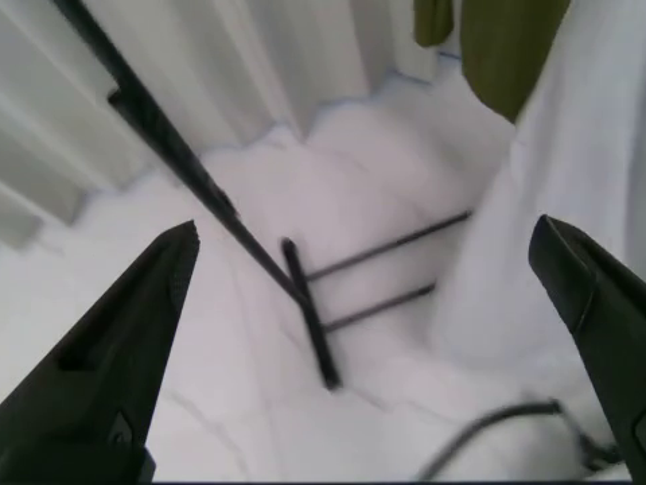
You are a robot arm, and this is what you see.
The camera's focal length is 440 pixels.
Depth estimate for pixel (249, 263), please. (Unit: meters) Return JSON. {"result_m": 1.23}
Report the depth value at pixel (133, 148). (Unit: meters) Return JSON. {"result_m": 1.29}
what depth is pixel (365, 380) at
(Unit: meters) Return JSON. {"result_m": 1.02}
What's the distance from my viewpoint to pixel (325, 69)? (Unit: meters) Return JSON. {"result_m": 1.29}
